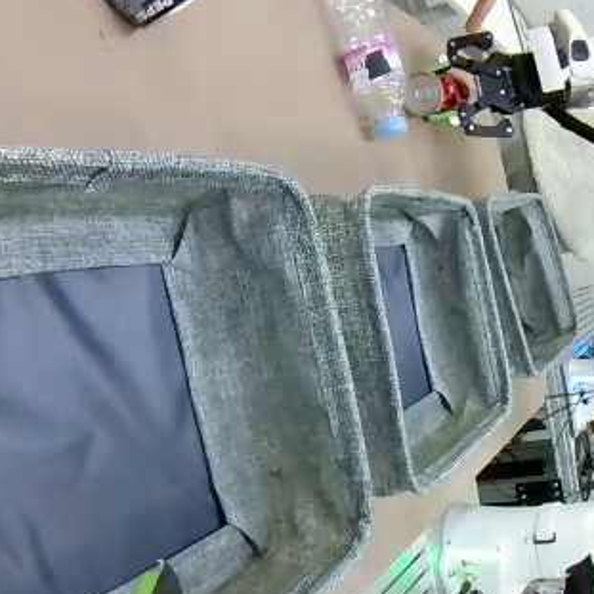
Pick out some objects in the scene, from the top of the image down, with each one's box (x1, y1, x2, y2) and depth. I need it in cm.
gray fabric basket: [315, 187, 512, 495]; 63.3 cm
gray fabric basket: [476, 193, 577, 376]; 100.9 cm

